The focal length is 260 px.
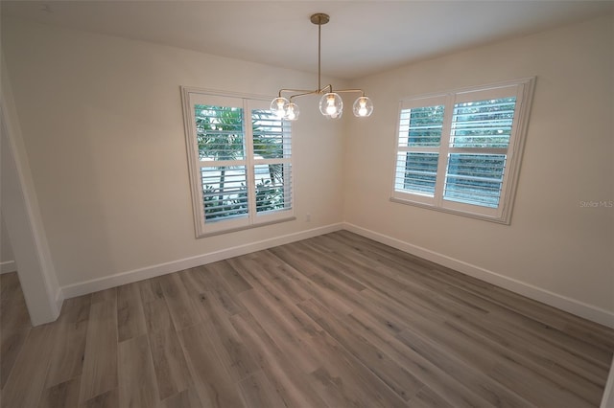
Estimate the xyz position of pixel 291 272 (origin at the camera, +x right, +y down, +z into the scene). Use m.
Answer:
(-0.20, 0.87, 3.25)

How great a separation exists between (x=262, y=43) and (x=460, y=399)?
3.44 metres

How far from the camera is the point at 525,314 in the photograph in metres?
2.45

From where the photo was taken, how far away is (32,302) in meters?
2.21

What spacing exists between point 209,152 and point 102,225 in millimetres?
1382

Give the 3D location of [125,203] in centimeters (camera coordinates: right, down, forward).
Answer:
(-199, -1, 282)

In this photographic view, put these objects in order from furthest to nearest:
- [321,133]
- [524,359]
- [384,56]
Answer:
[321,133]
[384,56]
[524,359]

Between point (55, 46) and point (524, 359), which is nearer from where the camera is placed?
point (524, 359)

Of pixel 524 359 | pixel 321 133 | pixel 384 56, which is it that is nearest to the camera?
pixel 524 359

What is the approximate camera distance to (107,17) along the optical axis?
2146 mm

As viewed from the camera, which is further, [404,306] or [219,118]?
[219,118]

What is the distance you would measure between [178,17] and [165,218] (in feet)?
6.78

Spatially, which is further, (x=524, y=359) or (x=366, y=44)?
(x=366, y=44)

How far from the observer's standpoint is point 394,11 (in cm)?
205

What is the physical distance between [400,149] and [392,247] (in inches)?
58.6

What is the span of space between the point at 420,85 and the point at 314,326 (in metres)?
3.17

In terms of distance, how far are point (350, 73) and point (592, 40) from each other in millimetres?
2524

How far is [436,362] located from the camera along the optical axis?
1906 mm

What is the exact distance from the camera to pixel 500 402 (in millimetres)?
1608

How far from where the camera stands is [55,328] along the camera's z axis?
2.22 meters

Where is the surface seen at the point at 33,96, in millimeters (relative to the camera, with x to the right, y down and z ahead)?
(-2442, -962, 2289)

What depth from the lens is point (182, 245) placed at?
10.7ft

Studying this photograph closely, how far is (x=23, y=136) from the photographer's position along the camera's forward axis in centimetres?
229
